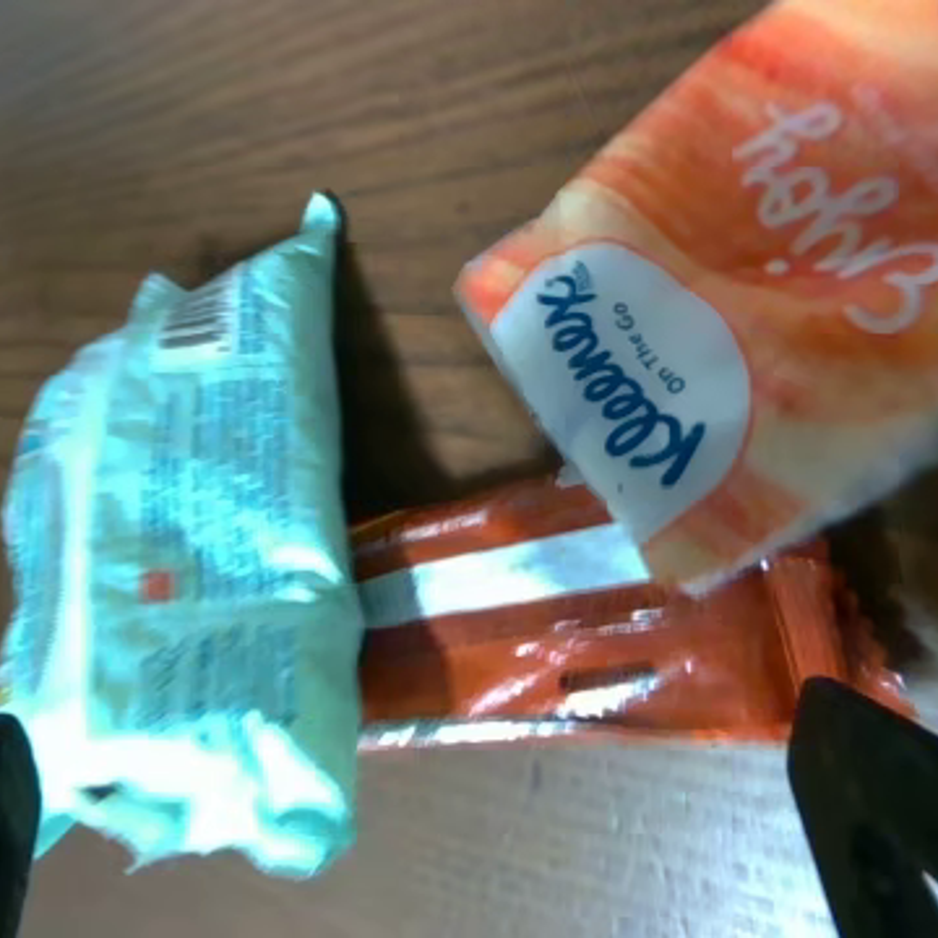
### Horizontally speaking, is the pale green packet at (x=175, y=676) between the orange snack packet at (x=530, y=642) and the left edge of the image?
yes

### Swinging the camera left or right would put the pale green packet at (x=175, y=676) closer to the centre of view. Which is it?
left

